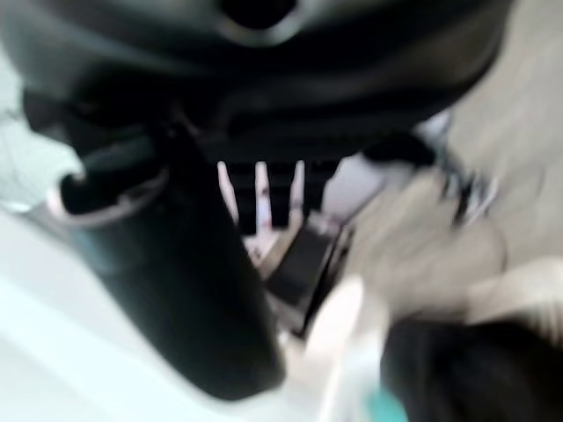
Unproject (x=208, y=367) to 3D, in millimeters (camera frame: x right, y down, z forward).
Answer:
(-20, 40, 72)

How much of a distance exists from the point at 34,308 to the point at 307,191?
0.503 m

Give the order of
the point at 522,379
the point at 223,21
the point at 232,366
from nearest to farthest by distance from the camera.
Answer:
the point at 223,21 < the point at 232,366 < the point at 522,379

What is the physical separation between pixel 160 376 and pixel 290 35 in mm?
499

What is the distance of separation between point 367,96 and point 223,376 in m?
0.082

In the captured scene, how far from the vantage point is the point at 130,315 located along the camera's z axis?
6.5cm

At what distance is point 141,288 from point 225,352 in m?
0.029

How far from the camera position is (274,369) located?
0.268ft

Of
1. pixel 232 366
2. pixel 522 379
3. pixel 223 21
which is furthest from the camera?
pixel 522 379

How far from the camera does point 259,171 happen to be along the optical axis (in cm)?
15.4

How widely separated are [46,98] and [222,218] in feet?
0.145

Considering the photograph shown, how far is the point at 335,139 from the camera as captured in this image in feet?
0.247

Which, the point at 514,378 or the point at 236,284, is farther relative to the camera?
the point at 514,378

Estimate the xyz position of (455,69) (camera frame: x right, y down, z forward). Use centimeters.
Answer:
(4.1, -3.6, 6.2)

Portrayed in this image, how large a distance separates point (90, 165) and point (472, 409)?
0.285 m

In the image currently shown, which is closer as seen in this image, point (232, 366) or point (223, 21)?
point (223, 21)

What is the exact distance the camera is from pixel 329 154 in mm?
85

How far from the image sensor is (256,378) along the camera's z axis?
0.078m

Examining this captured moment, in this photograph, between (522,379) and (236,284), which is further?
(522,379)

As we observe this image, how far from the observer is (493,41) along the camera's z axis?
6.2 cm

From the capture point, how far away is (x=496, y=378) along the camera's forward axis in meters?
0.200

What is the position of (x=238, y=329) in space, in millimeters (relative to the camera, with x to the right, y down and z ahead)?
(-11, 30, 73)

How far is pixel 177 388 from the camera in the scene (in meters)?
0.414
